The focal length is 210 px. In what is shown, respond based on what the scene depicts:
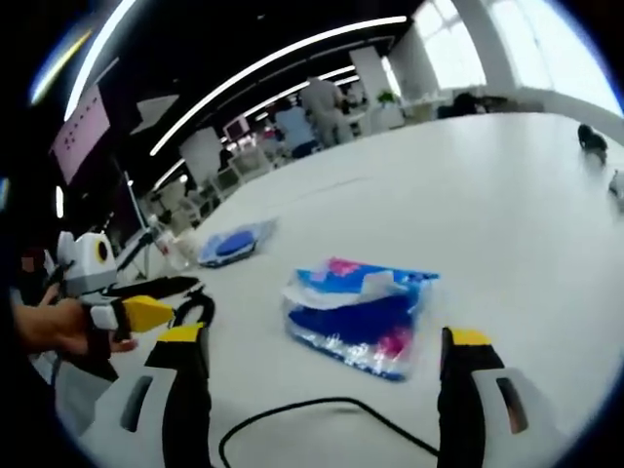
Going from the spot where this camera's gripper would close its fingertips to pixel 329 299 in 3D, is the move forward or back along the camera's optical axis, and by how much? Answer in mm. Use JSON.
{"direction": "forward", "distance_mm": 41}

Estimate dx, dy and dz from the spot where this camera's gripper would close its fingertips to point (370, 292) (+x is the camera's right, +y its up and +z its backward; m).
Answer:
(0.023, 0.018, -0.011)

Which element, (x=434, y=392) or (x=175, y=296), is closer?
(x=434, y=392)

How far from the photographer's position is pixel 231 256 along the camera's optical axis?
390 mm

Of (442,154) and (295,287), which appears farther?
(442,154)

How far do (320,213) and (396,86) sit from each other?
19.024 ft

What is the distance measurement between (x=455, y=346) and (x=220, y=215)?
2.878 feet

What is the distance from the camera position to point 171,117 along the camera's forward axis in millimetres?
3039

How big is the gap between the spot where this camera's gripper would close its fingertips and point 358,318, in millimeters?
46

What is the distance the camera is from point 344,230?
1.083ft

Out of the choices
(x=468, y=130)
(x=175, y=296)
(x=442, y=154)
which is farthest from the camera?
(x=468, y=130)

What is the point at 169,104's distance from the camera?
6.902 feet

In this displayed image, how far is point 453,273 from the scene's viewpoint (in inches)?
7.15

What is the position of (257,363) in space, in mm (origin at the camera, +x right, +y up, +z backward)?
(-68, -134, -184)

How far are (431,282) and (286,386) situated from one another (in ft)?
0.57

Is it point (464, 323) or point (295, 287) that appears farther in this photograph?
point (295, 287)

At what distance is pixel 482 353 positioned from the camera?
58 mm

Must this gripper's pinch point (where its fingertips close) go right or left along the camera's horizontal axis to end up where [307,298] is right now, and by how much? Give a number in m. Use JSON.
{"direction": "left", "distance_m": 0.024}

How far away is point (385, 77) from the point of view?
3980mm

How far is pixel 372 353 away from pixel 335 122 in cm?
275.3

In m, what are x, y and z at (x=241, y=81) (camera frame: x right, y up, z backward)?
(-1.950, 3.792, -3.659)

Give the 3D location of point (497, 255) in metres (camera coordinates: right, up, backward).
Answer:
(0.194, -0.020, -0.166)

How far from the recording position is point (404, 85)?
3.97 meters

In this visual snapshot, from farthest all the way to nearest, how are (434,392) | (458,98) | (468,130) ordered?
(458,98) → (468,130) → (434,392)

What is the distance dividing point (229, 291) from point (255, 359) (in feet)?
0.52

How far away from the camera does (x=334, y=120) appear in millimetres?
2366

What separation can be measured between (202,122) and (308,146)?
405.1 cm
